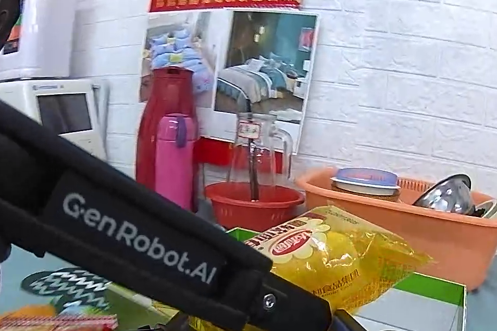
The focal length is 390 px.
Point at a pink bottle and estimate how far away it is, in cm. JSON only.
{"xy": [176, 128], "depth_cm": 54.4}
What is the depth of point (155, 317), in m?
0.253
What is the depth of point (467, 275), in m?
0.440
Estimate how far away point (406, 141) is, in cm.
63.8
